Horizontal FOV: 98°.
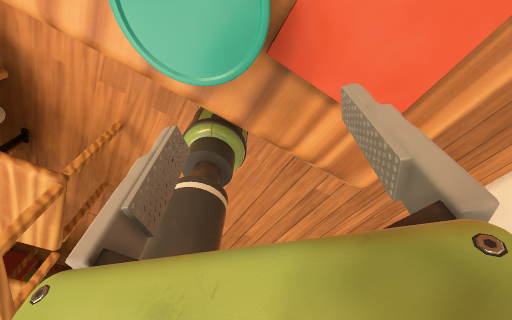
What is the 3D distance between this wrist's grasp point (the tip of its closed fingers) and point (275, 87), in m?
0.098

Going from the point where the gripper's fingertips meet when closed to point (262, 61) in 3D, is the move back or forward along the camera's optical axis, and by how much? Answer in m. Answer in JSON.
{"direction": "forward", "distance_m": 0.068}

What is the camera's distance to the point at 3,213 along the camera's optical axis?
88.9cm

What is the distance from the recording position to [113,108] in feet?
3.661

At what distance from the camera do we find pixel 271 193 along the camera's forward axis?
4.772ft

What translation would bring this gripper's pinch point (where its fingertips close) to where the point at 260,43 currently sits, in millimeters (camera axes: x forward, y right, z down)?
(11, 2, -57)

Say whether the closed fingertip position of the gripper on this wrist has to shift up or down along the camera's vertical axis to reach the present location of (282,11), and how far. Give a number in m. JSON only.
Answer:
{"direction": "up", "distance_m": 0.101}

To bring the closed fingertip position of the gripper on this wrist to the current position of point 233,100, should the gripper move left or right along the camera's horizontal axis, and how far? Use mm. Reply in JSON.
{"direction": "left", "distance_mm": 25}

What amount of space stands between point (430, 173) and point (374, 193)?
1545 mm

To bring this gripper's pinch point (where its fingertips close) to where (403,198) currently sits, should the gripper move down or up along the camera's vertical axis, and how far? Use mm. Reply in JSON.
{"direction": "down", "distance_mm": 39}

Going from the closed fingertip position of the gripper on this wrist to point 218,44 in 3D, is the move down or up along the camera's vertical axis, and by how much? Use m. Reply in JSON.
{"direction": "up", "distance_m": 0.058}

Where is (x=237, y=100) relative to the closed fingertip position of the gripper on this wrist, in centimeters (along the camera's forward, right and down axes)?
(9.3, -2.1, -3.9)

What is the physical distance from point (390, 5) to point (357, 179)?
0.646 feet

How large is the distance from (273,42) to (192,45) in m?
0.072

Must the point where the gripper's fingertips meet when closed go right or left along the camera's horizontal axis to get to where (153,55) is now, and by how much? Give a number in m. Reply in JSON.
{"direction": "left", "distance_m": 0.078}

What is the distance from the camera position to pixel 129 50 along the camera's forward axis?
0.688ft

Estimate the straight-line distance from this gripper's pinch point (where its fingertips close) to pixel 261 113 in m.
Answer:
0.105

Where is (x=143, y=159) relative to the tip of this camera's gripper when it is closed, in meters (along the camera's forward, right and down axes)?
(-0.026, -0.061, 0.024)

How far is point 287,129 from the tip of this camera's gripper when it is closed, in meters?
0.118

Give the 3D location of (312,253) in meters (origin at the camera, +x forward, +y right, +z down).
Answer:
(0.044, 0.011, 0.019)
